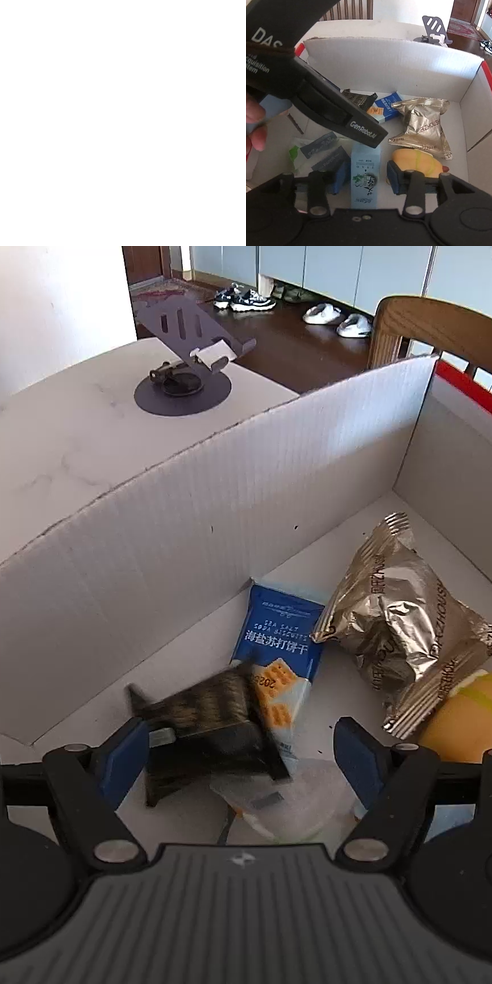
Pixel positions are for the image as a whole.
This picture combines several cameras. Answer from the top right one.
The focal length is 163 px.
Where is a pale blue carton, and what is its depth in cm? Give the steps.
Position in the image: (365, 173)
Edges: (351, 175), (379, 175)
Apparent span = 379 − 351 = 28 px
True span ≈ 2.8 cm
Distance from the camera = focal length × true span ÷ apparent span = 163 × 2.8 ÷ 28 = 16.3 cm
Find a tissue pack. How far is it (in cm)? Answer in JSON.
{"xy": [318, 151], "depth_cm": 17.2}
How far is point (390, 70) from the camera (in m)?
0.225
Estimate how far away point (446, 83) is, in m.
0.226
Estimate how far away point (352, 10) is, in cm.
85.5
